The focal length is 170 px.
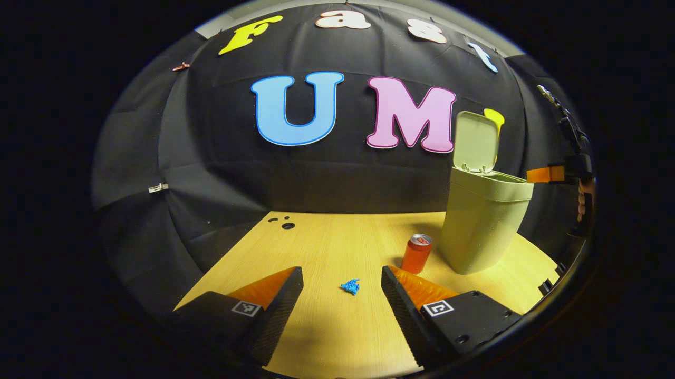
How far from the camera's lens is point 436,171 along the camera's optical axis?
0.597m

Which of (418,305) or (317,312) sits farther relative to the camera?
(317,312)

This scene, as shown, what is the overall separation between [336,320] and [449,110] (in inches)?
32.21

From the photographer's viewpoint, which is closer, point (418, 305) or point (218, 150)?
point (418, 305)

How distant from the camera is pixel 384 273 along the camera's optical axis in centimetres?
13.7

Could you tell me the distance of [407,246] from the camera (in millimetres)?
365

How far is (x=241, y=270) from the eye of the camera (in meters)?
0.361

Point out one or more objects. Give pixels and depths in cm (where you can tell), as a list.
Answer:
- wooden desktop [327, 247]: 50.7 cm
- pop can [416, 253]: 34.3 cm
- crumpled paper [350, 286]: 32.7 cm
- pale green garbage bin [482, 226]

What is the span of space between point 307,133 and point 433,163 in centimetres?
49.2

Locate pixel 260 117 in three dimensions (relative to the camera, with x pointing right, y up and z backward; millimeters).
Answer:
(-279, 312, -497)

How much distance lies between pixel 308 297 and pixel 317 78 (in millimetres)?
722

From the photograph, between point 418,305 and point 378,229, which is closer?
point 418,305

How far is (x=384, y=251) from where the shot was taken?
48.0 cm

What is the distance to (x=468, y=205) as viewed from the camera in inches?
12.52

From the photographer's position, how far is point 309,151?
577mm

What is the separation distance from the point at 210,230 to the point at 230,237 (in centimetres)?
10.9

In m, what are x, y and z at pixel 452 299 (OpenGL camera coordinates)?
(0.069, -0.072, -0.065)

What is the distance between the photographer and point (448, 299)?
0.067m
